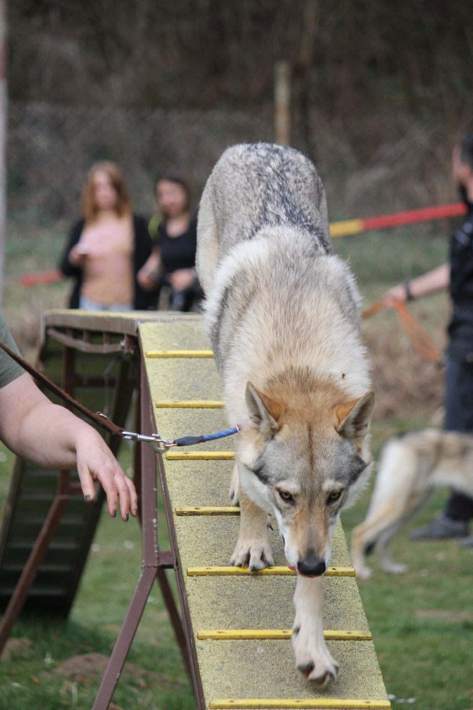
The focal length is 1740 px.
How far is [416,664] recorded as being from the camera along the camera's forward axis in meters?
10.1

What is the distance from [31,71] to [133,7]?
2585 mm

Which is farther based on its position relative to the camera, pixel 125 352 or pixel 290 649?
pixel 125 352

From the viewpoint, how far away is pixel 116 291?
16.5 meters

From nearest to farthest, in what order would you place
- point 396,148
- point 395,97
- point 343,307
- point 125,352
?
point 343,307, point 125,352, point 396,148, point 395,97

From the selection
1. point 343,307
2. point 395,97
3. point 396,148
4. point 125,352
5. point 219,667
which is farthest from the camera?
point 395,97

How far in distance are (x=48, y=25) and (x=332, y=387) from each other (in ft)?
90.4

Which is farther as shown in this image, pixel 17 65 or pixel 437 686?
pixel 17 65

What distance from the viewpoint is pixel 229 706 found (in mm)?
5285

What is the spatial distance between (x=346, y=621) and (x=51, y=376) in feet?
17.4

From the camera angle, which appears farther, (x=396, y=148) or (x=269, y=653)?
(x=396, y=148)

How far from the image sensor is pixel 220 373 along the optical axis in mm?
7887

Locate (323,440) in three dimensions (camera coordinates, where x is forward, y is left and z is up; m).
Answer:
(5.68, -0.29, -0.28)

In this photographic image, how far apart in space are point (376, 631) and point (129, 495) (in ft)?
20.8

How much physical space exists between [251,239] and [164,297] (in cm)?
1112

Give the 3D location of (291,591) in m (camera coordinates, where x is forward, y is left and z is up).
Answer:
(6.43, -0.20, -0.87)

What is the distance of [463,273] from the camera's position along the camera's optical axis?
13180 mm

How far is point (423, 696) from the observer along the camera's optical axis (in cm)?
914

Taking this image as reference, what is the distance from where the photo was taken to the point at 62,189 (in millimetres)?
21703

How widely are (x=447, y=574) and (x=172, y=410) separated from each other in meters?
6.15

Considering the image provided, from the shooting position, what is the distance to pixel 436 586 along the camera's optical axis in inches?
509

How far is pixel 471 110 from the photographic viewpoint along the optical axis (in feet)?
81.4

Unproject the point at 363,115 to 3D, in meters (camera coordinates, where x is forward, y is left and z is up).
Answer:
(24.62, -1.80, 3.39)
